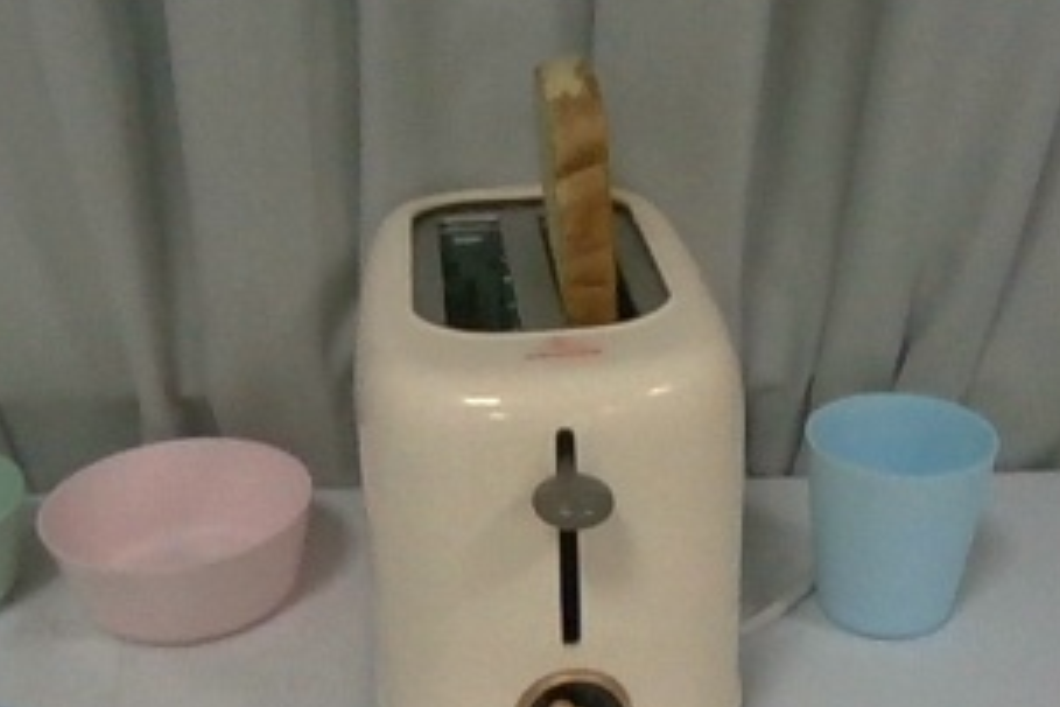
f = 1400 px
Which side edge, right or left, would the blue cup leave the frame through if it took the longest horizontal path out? left
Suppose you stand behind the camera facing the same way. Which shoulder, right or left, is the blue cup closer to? right
